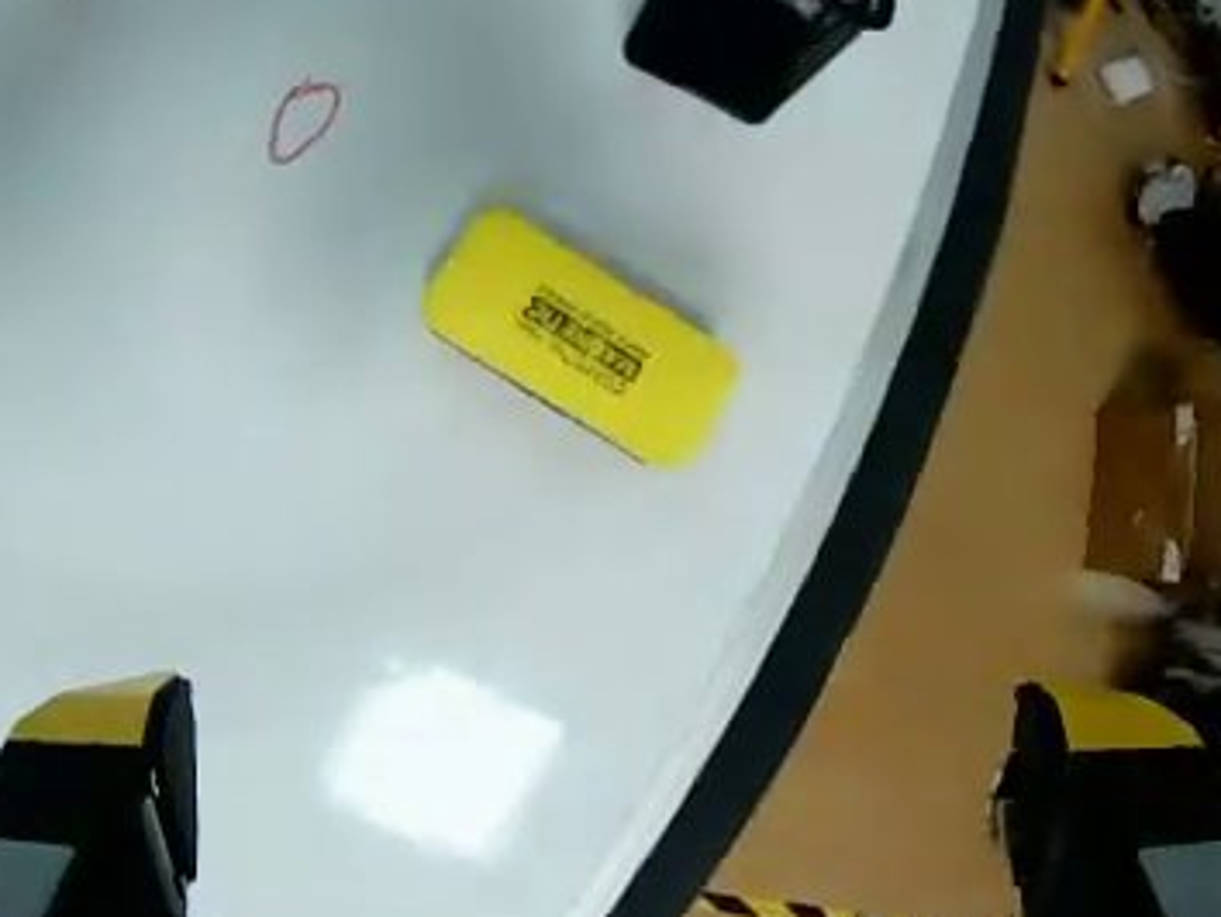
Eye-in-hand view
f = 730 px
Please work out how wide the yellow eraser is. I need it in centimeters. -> 5.0cm.
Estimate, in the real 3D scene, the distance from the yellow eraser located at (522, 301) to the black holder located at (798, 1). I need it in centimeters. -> 13.9cm.
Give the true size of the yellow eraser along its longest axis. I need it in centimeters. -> 10.9cm.
